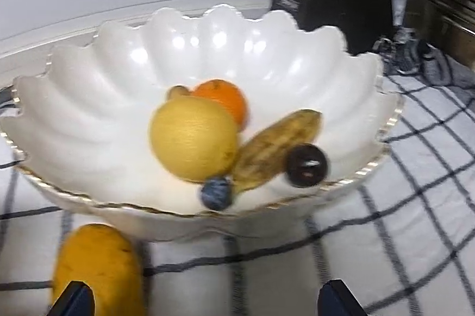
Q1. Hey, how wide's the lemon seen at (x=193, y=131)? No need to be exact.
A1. My estimate is 2 inches.

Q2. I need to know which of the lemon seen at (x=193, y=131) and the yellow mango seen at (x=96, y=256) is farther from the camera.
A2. The farther one is the lemon.

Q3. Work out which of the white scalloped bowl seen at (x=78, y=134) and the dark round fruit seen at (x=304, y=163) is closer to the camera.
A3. I'd say the dark round fruit.

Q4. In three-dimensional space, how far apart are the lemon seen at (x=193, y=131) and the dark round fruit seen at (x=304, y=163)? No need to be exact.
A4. 3 inches or so.

